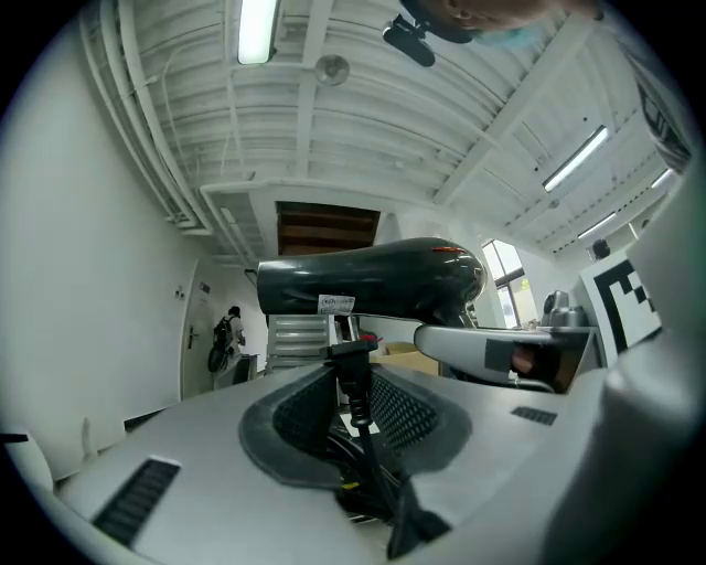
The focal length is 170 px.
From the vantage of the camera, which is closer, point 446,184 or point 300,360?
point 300,360

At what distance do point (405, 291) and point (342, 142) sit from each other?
5.693ft

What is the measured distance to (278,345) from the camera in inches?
43.69

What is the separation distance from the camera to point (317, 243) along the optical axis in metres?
2.156

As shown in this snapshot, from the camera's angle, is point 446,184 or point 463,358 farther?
point 446,184

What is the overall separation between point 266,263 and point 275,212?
1932 millimetres

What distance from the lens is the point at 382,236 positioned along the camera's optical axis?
2.186 metres

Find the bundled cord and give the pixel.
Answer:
(354, 382)

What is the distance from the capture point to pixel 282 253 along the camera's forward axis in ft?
6.871

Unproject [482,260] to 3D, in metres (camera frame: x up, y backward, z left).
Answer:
(0.228, -1.650, -1.531)

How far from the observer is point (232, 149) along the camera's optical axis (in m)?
1.107

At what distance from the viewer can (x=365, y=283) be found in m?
0.117

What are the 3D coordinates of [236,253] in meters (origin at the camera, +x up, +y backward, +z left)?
(0.456, -2.447, 1.925)

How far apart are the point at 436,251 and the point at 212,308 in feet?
10.806

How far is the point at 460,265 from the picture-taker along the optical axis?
12.3 centimetres

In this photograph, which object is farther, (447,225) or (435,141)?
(447,225)

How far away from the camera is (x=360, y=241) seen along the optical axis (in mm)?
2174

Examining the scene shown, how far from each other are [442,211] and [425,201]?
0.274 metres
